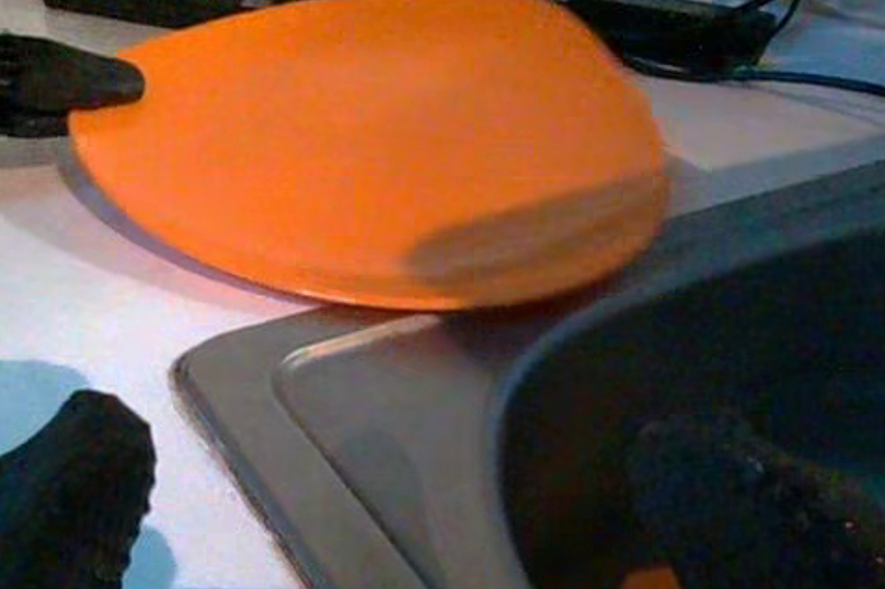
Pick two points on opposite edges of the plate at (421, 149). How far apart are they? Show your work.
Actual span: about 23.5 cm
Edges: (93, 183), (657, 126)
Span in pixels = sqrt((657 - 93)^2 + (183 - 126)^2) = 567 px
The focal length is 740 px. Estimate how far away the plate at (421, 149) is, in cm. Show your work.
Depth = focal length * actual span / span in pixels = 740 * 23.5 / 567 = 30.7 cm
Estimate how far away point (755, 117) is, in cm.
42.3
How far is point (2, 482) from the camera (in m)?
0.08
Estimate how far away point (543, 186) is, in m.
0.29
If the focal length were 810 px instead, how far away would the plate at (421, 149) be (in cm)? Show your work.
Depth = focal length * actual span / span in pixels = 810 * 23.5 / 567 = 33.6 cm
